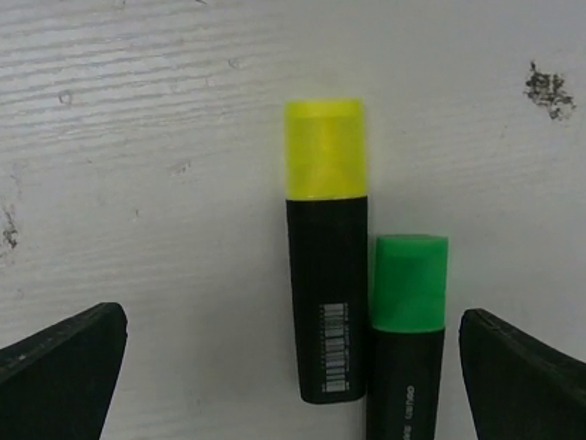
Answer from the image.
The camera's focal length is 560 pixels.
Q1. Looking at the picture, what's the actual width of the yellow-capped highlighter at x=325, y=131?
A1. 2.6 cm

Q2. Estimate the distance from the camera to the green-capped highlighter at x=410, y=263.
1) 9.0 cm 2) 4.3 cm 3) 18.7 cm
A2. 3

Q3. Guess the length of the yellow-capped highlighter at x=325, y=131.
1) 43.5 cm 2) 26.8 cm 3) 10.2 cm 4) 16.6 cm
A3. 3

